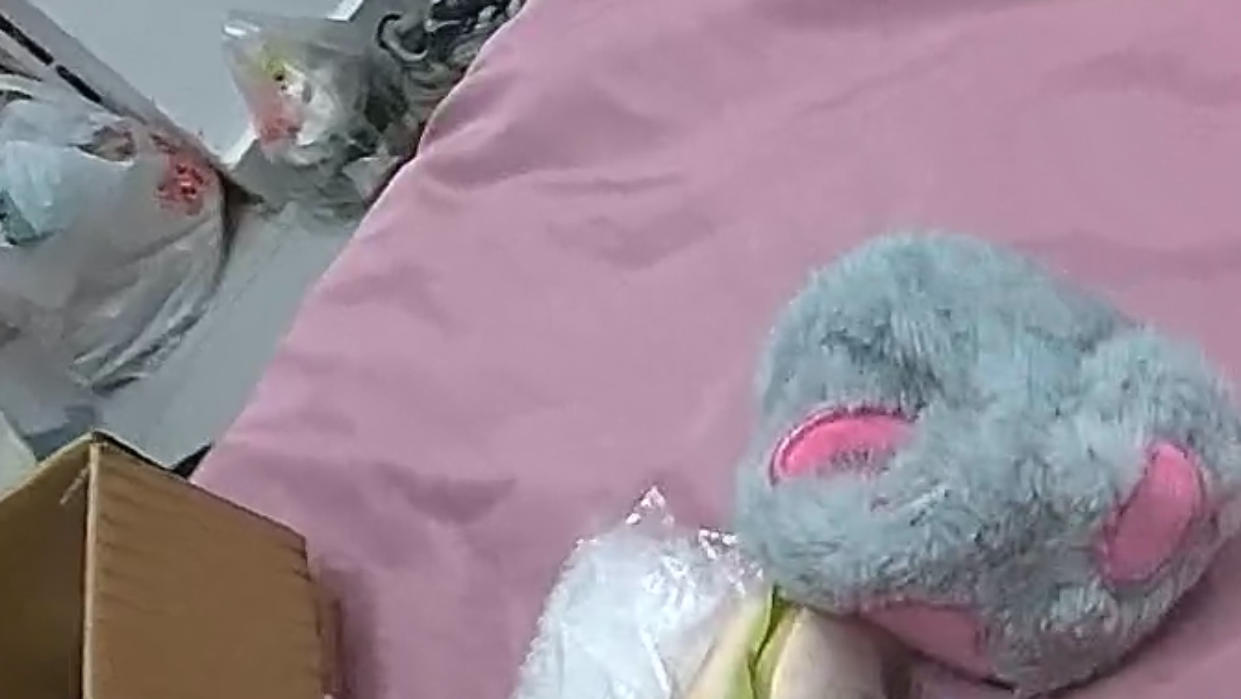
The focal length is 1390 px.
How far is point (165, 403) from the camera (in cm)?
136.7
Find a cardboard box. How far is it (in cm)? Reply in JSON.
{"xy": [108, 592], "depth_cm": 30.4}
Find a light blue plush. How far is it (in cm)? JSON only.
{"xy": [1034, 399], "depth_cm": 21.7}
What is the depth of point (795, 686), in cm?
24.1
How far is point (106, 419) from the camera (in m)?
1.41
